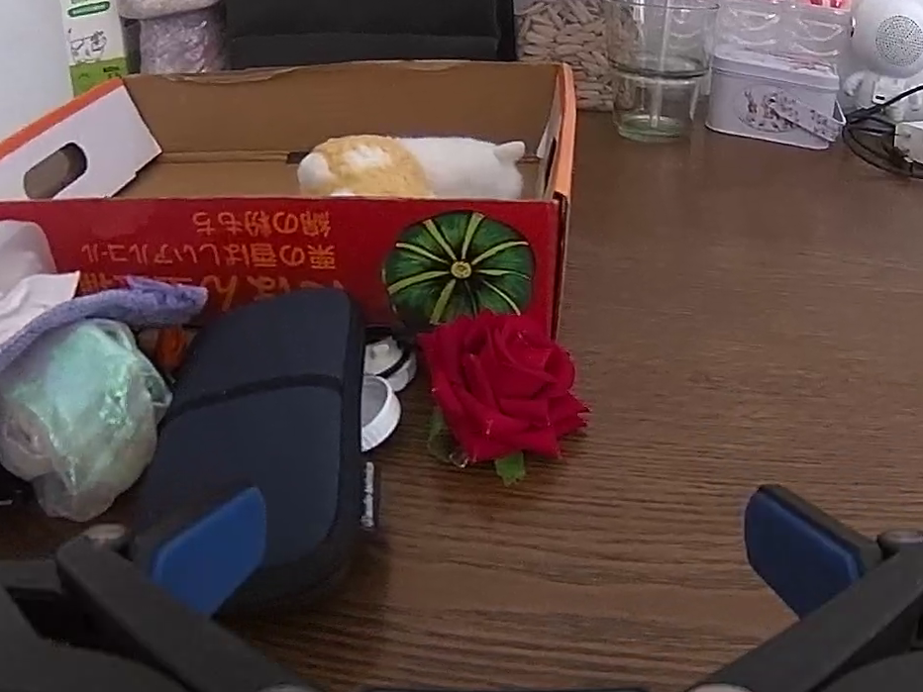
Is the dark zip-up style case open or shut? The dark case is shut.
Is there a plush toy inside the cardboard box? Yes, a white and tan one.
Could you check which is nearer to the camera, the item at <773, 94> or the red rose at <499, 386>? the red rose
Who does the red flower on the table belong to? The photo can't tell me who owns the flower.
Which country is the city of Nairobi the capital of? Nairobi is the capital of Kenya.
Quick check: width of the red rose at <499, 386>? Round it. 0.05 m
